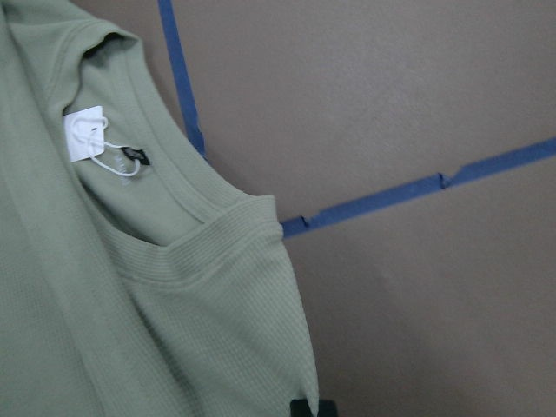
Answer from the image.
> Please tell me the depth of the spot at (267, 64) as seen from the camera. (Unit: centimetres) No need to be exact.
26 centimetres
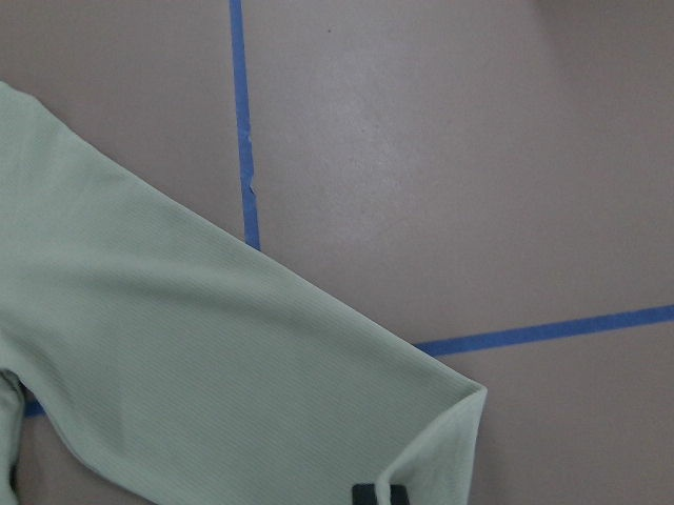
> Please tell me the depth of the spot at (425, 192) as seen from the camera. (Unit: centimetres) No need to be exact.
35 centimetres
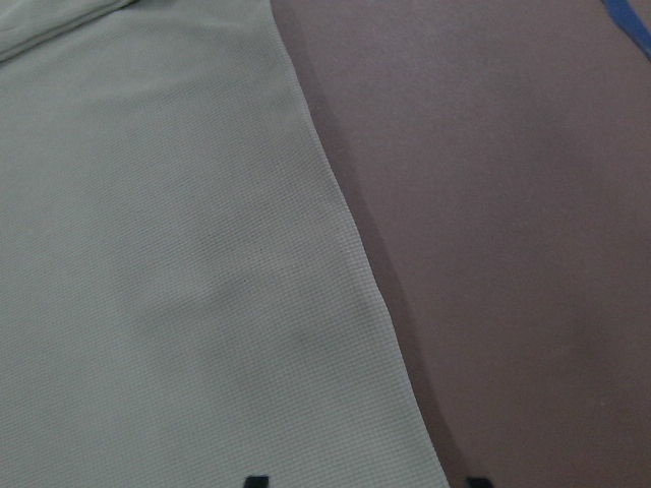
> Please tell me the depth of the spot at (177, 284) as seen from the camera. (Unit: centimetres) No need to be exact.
25 centimetres
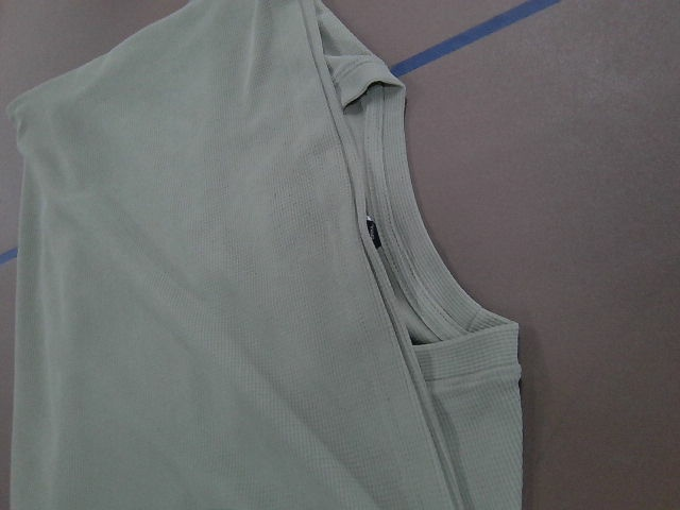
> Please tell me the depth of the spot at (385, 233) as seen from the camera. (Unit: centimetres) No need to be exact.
28 centimetres
